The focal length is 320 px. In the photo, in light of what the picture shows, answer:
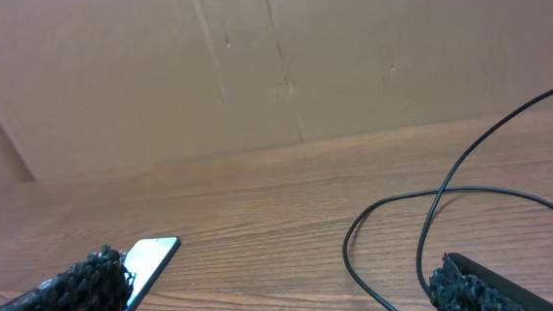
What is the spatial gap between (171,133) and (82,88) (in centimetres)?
24.3

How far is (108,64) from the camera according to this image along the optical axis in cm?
71.3

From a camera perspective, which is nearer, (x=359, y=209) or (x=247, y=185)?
(x=359, y=209)

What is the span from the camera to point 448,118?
1.808 feet

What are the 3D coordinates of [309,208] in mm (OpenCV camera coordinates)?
(47, 73, 442)

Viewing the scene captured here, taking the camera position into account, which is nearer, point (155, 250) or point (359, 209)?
point (359, 209)

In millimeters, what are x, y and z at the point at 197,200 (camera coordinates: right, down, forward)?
(-137, 78, 560)

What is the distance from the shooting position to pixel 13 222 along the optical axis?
709 millimetres

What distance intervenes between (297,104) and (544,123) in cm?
40.2

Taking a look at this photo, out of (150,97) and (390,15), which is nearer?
(390,15)

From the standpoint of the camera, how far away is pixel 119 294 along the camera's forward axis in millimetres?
90

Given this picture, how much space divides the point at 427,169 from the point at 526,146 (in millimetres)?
135

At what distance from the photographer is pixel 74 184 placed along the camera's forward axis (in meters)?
0.823

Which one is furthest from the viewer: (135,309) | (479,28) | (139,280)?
(479,28)

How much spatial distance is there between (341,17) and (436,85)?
201 millimetres

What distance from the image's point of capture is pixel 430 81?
534 millimetres

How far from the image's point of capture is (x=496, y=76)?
501mm

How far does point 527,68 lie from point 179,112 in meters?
0.656

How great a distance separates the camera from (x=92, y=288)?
7.8 centimetres

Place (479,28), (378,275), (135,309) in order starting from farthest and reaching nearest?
1. (479,28)
2. (135,309)
3. (378,275)

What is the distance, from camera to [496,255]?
0.944 feet

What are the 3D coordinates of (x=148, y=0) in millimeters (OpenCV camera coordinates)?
(-249, -304, 621)

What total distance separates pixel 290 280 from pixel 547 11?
52.8 centimetres
